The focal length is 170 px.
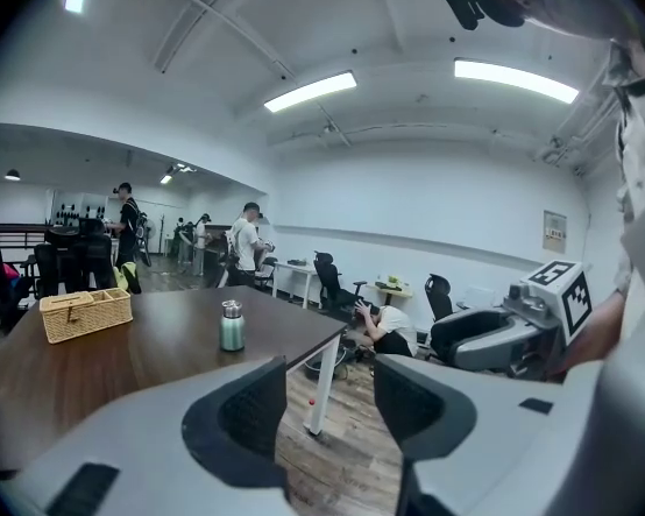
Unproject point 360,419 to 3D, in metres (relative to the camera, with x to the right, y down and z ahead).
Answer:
(0.252, 1.134, 0.934)

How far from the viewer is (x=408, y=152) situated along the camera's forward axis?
251.8cm

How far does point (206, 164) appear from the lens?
2580mm

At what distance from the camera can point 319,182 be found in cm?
330.4

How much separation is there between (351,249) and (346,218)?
0.557 metres

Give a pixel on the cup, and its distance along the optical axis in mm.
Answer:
(232, 327), 453 mm

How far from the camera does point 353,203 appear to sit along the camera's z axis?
2.962 metres

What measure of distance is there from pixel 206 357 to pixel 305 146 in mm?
3984

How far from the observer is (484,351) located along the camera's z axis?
11.4 cm

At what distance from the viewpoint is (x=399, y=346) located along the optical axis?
1505 mm

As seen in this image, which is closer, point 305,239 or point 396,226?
point 396,226

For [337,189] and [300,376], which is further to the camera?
[337,189]

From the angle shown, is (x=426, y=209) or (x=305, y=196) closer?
(x=426, y=209)

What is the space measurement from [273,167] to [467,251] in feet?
13.599

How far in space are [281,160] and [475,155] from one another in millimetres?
3883

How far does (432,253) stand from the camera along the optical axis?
2.370 m

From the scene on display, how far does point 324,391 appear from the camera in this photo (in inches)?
31.42

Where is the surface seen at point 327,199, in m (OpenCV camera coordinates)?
(0.091, -1.088, 3.202)
